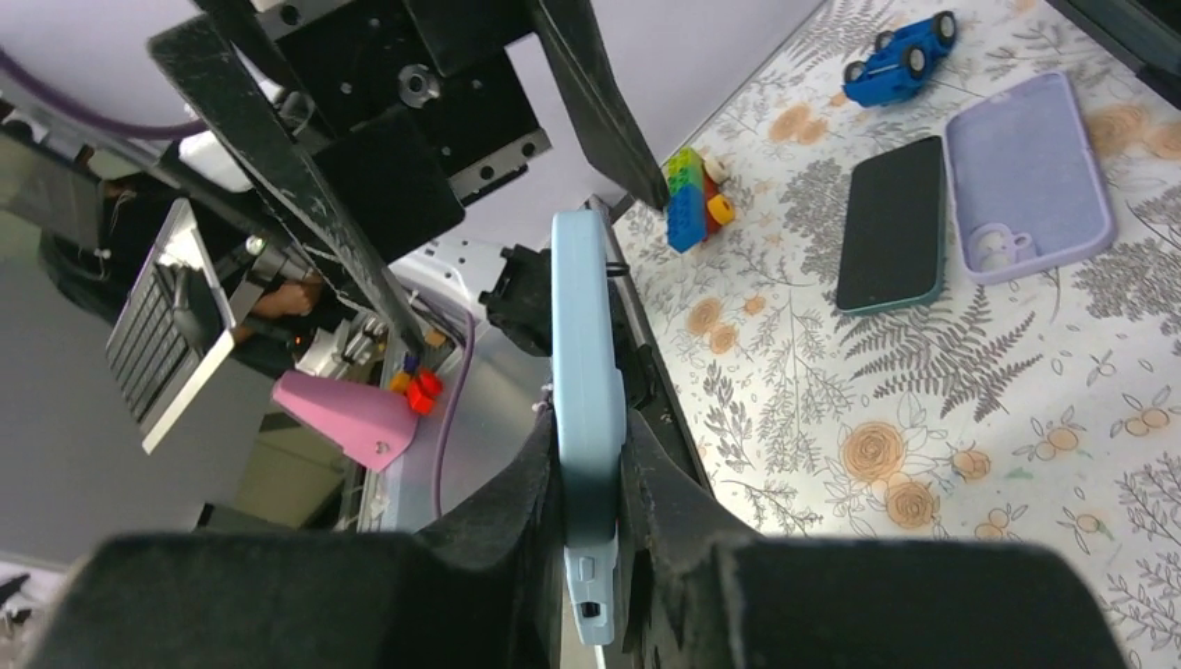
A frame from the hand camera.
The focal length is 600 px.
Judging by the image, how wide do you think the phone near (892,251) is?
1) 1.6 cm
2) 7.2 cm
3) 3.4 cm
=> 2
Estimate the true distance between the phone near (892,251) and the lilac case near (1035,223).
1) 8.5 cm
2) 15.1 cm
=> 1
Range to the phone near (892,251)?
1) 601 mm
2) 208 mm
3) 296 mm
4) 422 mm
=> 4
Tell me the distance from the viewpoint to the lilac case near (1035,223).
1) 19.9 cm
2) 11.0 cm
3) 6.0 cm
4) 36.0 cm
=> 4
